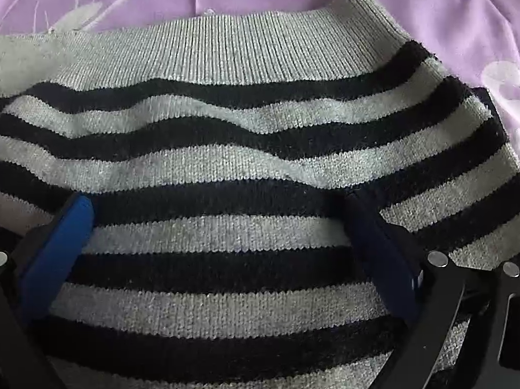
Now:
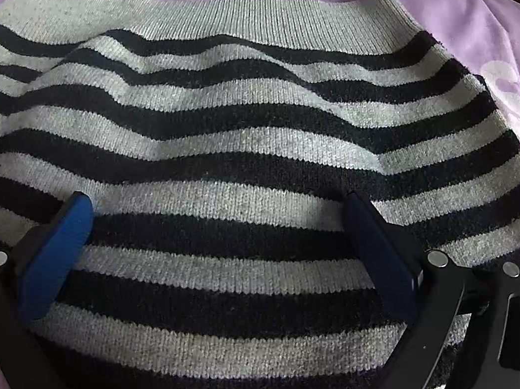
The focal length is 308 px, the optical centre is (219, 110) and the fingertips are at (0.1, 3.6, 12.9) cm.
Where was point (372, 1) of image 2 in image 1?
[345, 6]
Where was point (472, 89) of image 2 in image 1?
[475, 117]
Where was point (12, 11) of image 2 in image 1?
out of view
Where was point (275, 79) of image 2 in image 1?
[214, 142]
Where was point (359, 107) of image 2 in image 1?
[327, 162]
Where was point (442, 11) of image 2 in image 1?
[433, 3]
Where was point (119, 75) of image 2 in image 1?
[42, 147]
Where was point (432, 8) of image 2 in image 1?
[420, 1]
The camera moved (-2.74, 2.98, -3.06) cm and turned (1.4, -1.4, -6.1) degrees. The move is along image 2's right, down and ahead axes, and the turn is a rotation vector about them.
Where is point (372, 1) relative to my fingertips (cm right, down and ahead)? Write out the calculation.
Same point in image 1: (345, 6)
Lens distortion: too large to triangulate
Estimated depth ≈ 19.2 cm
Right of the camera ≈ 11.0 cm
Down from the camera ≈ -7.8 cm
Offset = (right, down, depth) - fingertips = (11.0, -7.8, 19.2) - (0.1, 3.6, 12.9) = (10.9, -11.4, 6.3) cm
Would closing now pinch that exact spot? no
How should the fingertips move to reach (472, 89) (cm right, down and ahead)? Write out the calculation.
Same point in image 1: (475, 117)
Lens distortion: too large to triangulate
Estimated depth ≈ 13.3 cm
Right of the camera ≈ 14.6 cm
Down from the camera ≈ -1.2 cm
Offset = (right, down, depth) - fingertips = (14.6, -1.2, 13.3) - (0.1, 3.6, 12.9) = (14.5, -4.8, 0.4) cm
Would closing now pinch that exact spot? no
